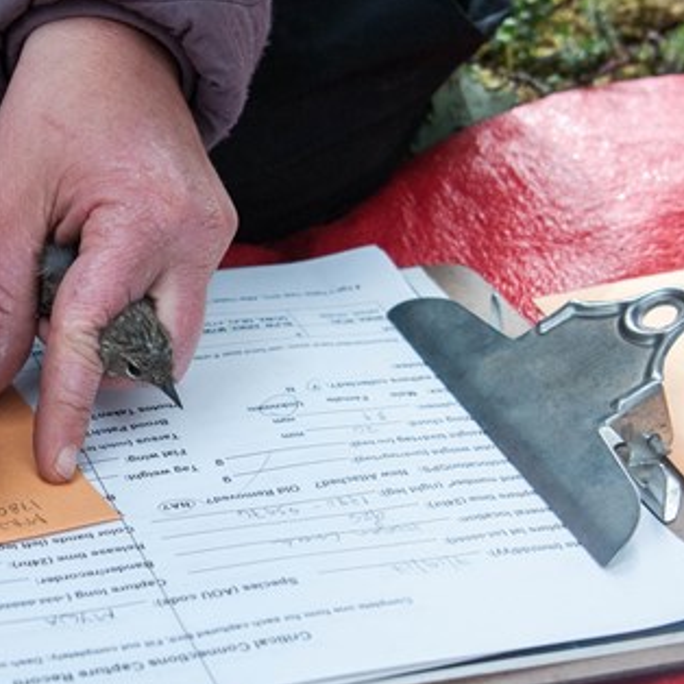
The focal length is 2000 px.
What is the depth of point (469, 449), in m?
0.536
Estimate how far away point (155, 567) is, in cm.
48.7
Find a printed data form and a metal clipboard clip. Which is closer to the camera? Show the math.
Printed data form: at (92, 615), depth ≈ 47.0 cm
Metal clipboard clip: at (569, 401), depth ≈ 53.8 cm
Comparison: 47.0 < 53.8
Answer: printed data form
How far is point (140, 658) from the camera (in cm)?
45.9
